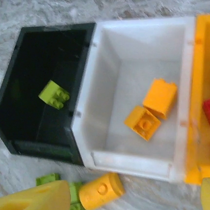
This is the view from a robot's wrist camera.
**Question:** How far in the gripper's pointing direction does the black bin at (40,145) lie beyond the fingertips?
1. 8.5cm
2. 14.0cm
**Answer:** 2. 14.0cm

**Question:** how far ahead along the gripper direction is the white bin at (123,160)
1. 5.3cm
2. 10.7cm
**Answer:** 2. 10.7cm

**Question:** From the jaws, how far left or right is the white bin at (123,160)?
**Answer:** 1.2cm to the left

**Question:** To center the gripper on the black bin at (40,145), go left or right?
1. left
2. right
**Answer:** 1. left

